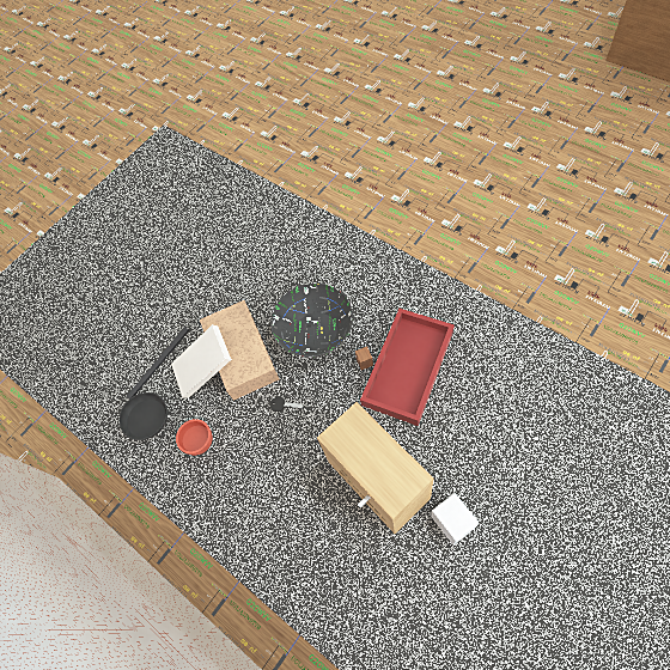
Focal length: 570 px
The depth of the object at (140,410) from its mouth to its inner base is 13 mm.
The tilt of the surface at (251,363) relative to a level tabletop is 0 deg.
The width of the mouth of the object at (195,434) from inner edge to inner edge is 45 mm.
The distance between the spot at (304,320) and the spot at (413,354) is 181 mm.
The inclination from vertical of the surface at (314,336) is 90 deg.
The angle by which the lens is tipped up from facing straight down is 28 deg.
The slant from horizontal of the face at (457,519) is 0 deg.
